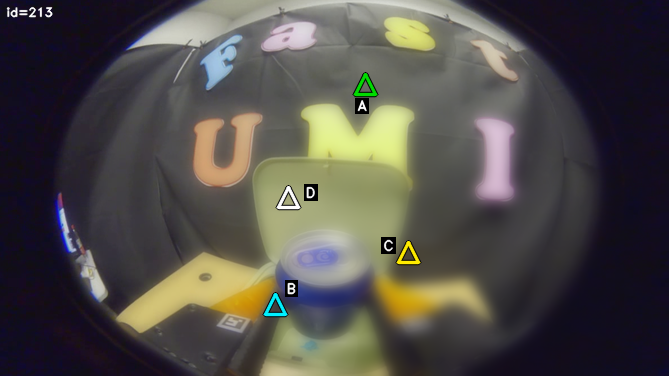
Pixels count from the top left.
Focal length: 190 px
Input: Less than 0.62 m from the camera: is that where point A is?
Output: yep
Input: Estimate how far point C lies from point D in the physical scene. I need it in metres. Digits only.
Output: 0.499
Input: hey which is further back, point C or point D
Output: point C
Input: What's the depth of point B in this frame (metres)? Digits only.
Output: 0.087
